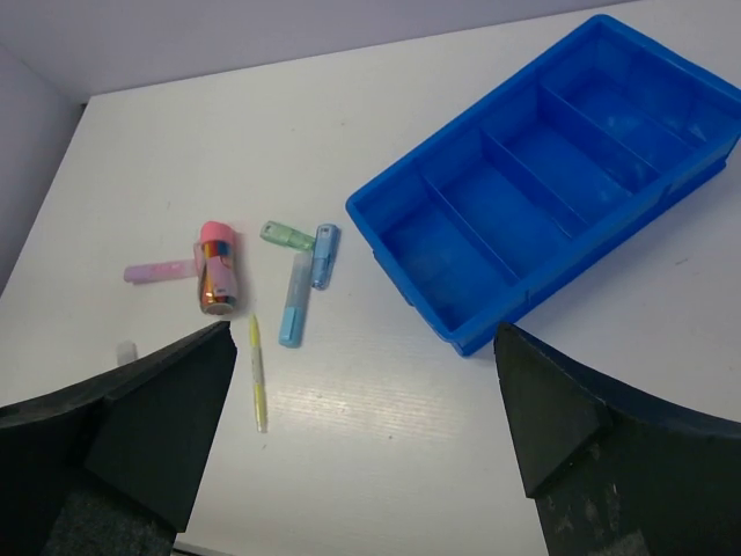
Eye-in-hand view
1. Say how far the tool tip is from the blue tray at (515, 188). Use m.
approximately 0.416 m
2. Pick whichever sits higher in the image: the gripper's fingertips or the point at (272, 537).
the gripper's fingertips
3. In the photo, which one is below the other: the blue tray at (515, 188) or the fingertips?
the fingertips
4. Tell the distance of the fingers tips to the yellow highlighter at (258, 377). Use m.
approximately 0.423 m
